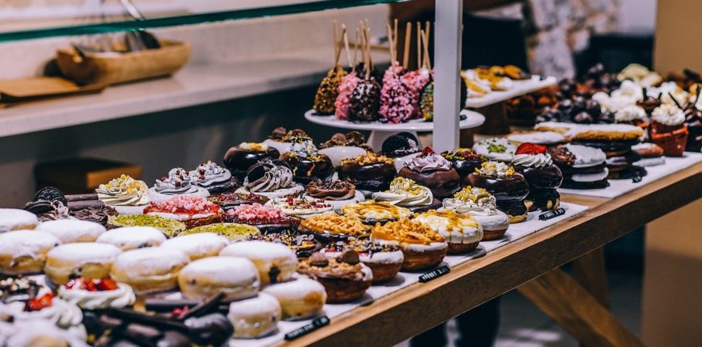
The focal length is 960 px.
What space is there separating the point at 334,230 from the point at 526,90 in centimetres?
182

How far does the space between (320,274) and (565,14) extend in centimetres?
481

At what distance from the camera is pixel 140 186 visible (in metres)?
2.36

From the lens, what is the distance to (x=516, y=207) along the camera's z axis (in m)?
2.44

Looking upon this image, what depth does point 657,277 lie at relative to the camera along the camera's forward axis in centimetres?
416

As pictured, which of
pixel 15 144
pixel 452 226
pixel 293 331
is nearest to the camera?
pixel 293 331

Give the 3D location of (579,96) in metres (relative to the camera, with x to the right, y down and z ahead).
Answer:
(0.81, -0.27, 3.39)

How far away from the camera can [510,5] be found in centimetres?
577

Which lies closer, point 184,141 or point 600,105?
point 600,105

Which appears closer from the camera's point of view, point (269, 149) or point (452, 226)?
point (452, 226)

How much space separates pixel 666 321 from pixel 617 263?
2.11 metres

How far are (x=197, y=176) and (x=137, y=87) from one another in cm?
231

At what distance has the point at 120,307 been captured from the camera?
5.33ft

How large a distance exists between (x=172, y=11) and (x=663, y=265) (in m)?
2.88

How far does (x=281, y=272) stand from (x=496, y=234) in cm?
69

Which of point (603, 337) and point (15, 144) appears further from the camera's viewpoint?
point (15, 144)

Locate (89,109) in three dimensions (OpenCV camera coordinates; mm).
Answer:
(-1138, -278, 4168)

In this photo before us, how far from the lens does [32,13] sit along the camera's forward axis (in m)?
3.15

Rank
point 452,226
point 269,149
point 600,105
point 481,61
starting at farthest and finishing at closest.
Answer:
point 481,61 > point 600,105 > point 269,149 > point 452,226

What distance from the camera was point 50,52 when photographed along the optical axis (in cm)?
468

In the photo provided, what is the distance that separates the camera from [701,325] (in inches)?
160

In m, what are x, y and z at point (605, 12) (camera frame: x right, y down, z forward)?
(1.73, -1.10, 6.50)

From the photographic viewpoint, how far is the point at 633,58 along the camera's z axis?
633 cm
